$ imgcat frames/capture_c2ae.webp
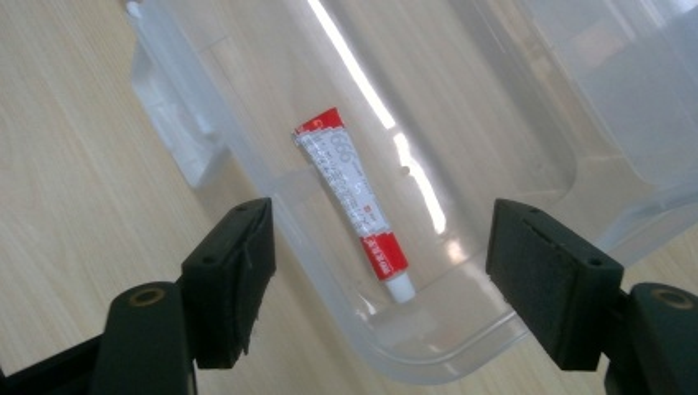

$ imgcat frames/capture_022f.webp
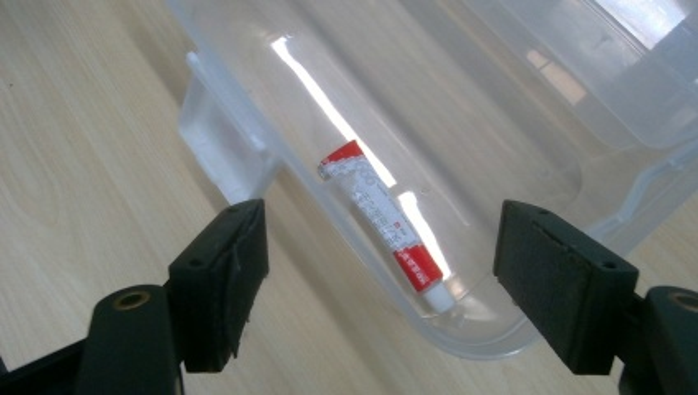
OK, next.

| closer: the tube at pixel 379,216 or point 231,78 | Point 231,78 |
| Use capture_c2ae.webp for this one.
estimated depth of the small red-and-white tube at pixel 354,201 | 21.6cm |
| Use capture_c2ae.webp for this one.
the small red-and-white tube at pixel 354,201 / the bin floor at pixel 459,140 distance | 8.3cm |
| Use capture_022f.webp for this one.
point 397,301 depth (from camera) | 23.8cm |
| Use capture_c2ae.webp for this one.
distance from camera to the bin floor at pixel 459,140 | 23.6cm |
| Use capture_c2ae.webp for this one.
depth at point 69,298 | 22.6cm |
